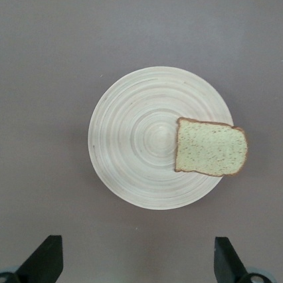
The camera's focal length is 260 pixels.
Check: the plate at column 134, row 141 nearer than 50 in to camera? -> Yes.
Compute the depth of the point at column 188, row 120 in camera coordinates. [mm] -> Approximately 518 mm.
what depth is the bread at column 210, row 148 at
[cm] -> Approximately 51.1 cm.
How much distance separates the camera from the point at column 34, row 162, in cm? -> It's roughly 59.3 cm from the lens.
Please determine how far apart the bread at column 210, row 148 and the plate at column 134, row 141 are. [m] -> They're about 0.161 m apart.
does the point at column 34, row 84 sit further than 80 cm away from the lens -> No.
